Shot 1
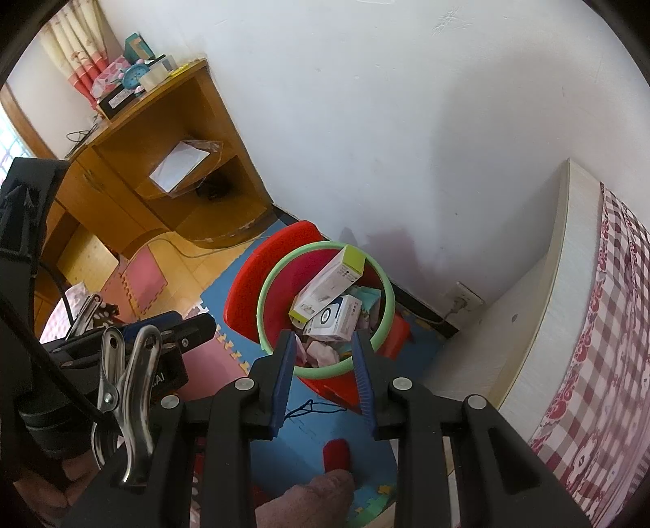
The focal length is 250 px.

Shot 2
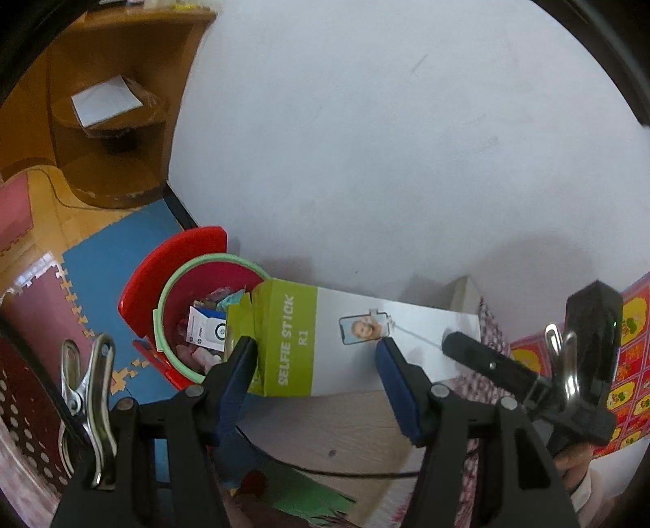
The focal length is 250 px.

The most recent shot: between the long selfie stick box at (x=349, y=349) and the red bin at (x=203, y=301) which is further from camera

red bin

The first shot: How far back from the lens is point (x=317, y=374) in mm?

346

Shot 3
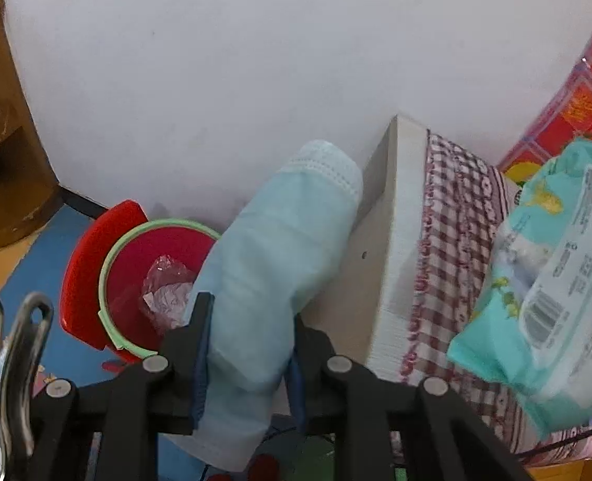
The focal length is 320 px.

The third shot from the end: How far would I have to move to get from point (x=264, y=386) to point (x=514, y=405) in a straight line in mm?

121

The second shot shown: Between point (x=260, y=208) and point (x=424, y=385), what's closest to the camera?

point (x=424, y=385)

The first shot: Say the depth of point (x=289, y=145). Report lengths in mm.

583

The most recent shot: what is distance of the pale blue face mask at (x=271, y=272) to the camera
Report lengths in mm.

109

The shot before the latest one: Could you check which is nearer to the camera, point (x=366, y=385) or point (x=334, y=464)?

point (x=366, y=385)

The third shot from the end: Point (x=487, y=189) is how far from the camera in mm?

290

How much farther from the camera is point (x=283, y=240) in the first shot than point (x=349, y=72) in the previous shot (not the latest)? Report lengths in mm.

207

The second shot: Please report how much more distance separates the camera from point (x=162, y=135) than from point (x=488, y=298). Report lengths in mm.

249

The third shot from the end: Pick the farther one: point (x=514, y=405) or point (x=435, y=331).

point (x=435, y=331)

